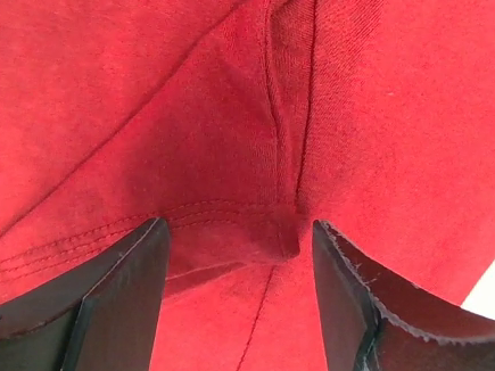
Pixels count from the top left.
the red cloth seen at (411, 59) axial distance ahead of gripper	38 mm
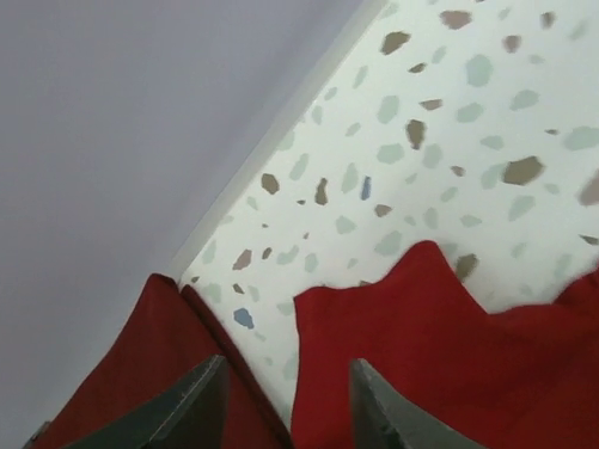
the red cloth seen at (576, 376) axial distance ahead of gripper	39 mm
